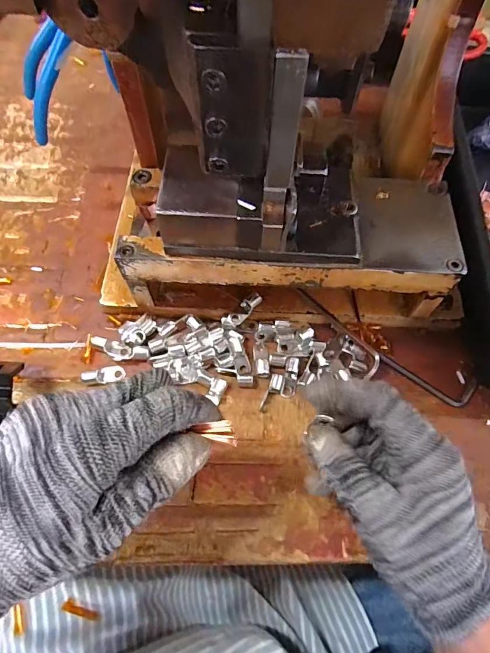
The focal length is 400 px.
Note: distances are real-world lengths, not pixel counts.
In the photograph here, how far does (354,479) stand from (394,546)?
0.108 feet

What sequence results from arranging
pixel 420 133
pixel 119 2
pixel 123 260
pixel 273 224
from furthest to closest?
pixel 420 133 → pixel 123 260 → pixel 273 224 → pixel 119 2

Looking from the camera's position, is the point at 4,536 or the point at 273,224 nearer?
the point at 4,536

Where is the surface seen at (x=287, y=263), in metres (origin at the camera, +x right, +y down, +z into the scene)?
(0.029, -0.043, 0.272)

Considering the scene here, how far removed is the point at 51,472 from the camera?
0.15 metres

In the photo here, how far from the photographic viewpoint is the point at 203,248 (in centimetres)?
26.6

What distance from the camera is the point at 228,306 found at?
33.5 cm

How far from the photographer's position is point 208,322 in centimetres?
33.5

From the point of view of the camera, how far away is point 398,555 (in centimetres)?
18.8

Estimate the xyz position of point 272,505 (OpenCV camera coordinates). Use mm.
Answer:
(19, 127, 283)

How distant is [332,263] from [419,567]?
17.8 cm

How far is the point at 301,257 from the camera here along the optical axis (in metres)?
0.27

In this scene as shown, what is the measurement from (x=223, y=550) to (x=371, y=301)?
223mm

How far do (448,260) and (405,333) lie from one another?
8.6 cm

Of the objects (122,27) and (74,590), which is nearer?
(122,27)

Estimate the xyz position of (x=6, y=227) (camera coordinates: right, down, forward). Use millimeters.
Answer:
(-232, -97, 389)

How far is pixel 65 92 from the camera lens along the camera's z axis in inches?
18.88

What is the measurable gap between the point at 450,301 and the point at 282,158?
0.737 feet

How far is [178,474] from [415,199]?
25.6cm

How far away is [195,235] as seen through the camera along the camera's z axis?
0.26 metres

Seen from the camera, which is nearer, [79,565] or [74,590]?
[79,565]

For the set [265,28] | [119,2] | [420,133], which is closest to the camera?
[265,28]

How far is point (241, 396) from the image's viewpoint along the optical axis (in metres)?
0.32
